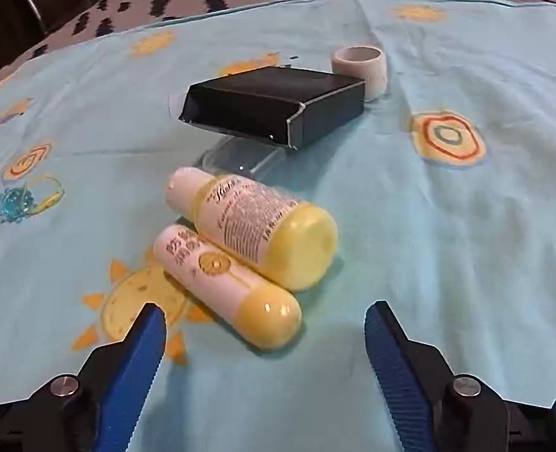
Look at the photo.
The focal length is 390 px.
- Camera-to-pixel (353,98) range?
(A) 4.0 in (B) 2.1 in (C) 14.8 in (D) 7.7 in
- (D) 7.7 in
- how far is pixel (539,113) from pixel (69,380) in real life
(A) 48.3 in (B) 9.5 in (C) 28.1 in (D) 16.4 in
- (B) 9.5 in
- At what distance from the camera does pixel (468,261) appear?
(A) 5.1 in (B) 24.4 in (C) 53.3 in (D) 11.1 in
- (A) 5.1 in
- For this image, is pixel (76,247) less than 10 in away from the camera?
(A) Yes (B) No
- (A) Yes
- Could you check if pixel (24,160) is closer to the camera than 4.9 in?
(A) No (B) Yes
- (A) No
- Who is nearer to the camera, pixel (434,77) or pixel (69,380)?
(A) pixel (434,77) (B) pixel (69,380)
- (B) pixel (69,380)
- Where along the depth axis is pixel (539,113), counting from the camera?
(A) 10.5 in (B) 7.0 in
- (B) 7.0 in
